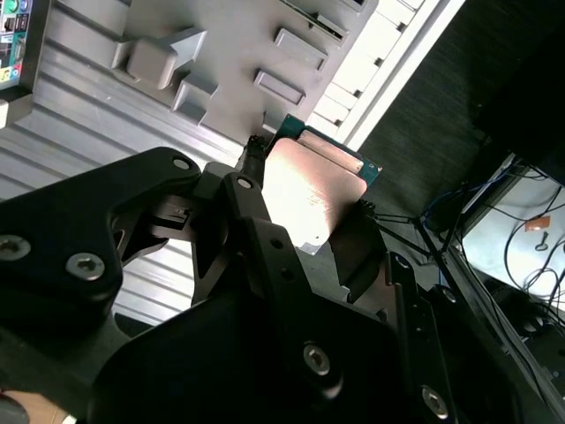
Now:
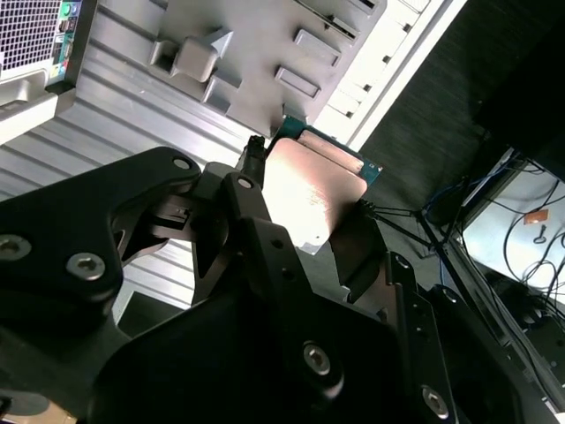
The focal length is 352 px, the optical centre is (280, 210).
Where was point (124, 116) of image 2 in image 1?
[90, 124]
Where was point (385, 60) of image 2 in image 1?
[377, 63]
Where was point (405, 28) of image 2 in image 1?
[399, 28]
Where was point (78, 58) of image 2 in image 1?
[33, 61]
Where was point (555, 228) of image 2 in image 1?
[557, 235]
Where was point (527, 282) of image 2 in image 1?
[528, 290]
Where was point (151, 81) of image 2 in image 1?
[118, 87]
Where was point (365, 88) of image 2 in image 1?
[356, 94]
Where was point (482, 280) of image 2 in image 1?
[481, 288]
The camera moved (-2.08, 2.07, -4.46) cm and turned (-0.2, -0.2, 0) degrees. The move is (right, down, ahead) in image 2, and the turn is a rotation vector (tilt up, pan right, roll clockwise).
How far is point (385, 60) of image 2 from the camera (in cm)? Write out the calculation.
Match in image 1: (377, 63)
Lens distortion: small
With the camera's turn undone = (377, 63) rotated by (0.2, 0.2, 0) degrees = (378, 61)
Disparity in x = 378 - 385 = -7 px, too small to triangulate
Estimated depth ~ 43.0 cm
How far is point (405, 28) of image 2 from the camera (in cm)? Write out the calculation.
Match in image 1: (399, 28)
Lens distortion: small
With the camera's turn undone = (399, 28) rotated by (0.2, 0.2, 0) degrees = (401, 26)
Disparity in x = 401 - 405 = -4 px, too small to triangulate
Estimated depth ~ 41.0 cm
